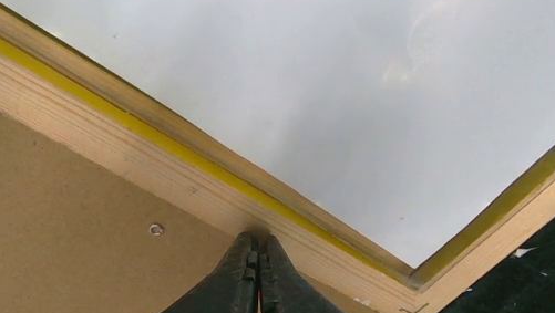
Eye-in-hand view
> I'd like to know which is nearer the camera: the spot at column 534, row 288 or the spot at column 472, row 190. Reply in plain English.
Looking at the spot at column 534, row 288 and the spot at column 472, row 190, what sits nearer the lens is the spot at column 472, row 190.
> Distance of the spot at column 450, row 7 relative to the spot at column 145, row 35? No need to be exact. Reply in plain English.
The distance separating the spot at column 145, row 35 and the spot at column 450, row 7 is roughly 8cm.
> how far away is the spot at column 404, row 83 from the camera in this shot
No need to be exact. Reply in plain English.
The spot at column 404, row 83 lies at roughly 13cm from the camera.
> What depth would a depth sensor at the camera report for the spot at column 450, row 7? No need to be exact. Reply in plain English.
From where the picture was taken, the spot at column 450, row 7 is about 12cm away.
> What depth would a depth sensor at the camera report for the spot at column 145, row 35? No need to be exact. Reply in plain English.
Measured from the camera, the spot at column 145, row 35 is 12cm away.
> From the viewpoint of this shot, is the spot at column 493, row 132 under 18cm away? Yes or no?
yes
